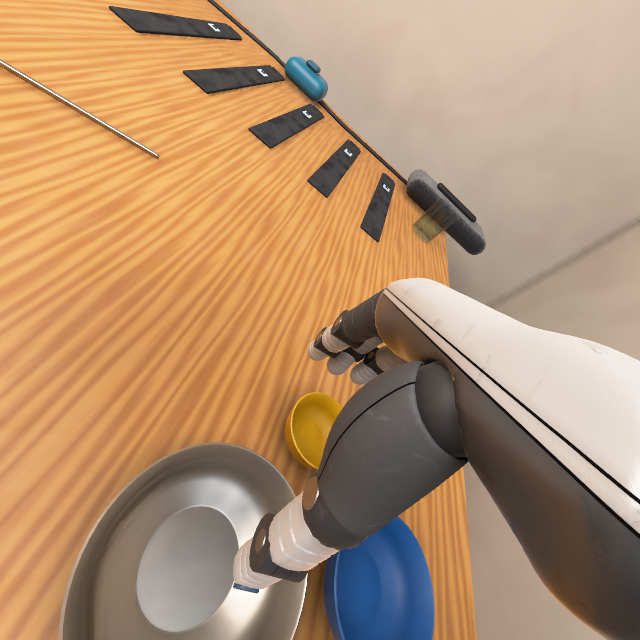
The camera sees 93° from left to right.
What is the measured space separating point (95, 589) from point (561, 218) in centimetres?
192.2

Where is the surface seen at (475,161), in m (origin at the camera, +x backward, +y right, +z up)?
(-1.396, 0.715, 0.729)

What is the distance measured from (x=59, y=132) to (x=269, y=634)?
60.9 centimetres

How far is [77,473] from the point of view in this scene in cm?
24.7

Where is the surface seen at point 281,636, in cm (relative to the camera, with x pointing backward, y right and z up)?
(-23.0, -2.9, -24.0)

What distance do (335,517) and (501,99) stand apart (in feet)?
5.44

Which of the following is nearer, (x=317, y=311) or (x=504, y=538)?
(x=317, y=311)

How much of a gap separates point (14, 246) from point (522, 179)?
1742mm

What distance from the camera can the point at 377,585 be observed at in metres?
0.33

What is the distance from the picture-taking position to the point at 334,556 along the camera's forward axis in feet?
0.94

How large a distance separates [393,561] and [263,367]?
27.2 centimetres

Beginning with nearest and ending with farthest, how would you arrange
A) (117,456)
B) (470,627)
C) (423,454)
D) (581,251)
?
(423,454)
(117,456)
(470,627)
(581,251)

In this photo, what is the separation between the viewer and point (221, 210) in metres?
0.52

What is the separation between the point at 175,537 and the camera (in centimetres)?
25.6

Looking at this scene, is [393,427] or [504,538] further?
[504,538]

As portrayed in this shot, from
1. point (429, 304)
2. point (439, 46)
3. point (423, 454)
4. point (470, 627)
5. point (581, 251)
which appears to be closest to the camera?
point (423, 454)

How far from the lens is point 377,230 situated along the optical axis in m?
0.83

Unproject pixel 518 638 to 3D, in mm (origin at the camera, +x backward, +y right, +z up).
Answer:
(-868, 567, -910)

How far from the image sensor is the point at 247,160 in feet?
2.12

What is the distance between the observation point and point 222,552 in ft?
0.88

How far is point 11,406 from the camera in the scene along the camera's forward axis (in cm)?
24.5

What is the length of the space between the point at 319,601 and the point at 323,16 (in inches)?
69.40
